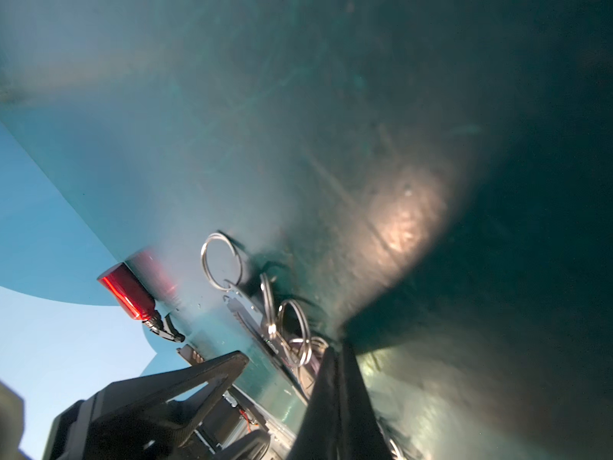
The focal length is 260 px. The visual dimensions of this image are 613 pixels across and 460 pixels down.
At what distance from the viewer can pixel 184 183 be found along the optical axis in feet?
0.371

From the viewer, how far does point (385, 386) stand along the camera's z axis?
95 millimetres

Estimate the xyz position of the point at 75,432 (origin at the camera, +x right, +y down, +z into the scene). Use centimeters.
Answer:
(-11.6, 9.6, 15.3)

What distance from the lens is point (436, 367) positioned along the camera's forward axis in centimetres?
7.0

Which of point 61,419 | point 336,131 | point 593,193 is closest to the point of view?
point 593,193

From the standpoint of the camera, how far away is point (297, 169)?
62 mm

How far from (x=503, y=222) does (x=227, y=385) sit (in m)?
0.197

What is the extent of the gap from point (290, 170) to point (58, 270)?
2.732ft

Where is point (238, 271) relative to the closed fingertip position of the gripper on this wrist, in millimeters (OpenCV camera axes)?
(-41, -25, 33)

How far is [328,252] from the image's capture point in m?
0.072

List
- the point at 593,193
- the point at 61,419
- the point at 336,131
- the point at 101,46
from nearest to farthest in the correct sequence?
the point at 593,193 < the point at 336,131 < the point at 101,46 < the point at 61,419

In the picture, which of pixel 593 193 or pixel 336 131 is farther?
pixel 336 131

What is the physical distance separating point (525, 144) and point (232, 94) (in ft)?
0.198

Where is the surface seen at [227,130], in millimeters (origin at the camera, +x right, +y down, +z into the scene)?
(-21, -26, 72)

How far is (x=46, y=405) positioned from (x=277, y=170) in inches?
36.05

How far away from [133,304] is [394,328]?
0.618m

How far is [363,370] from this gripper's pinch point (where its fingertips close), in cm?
1.3

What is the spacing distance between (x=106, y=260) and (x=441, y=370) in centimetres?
83.1

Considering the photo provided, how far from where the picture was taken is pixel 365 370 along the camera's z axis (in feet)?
0.318

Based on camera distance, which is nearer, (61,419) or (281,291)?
(281,291)

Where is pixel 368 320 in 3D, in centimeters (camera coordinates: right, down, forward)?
(1.9, 2.5, 7.8)

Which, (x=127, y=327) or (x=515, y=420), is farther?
(x=127, y=327)

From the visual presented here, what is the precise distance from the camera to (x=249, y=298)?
0.438 ft

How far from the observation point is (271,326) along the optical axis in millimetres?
109

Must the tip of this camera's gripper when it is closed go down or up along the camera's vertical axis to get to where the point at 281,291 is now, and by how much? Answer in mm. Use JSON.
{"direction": "up", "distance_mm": 21}

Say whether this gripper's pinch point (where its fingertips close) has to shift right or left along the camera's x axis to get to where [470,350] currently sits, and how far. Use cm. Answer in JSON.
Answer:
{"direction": "right", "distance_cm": 2.9}

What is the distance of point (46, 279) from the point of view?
0.662m
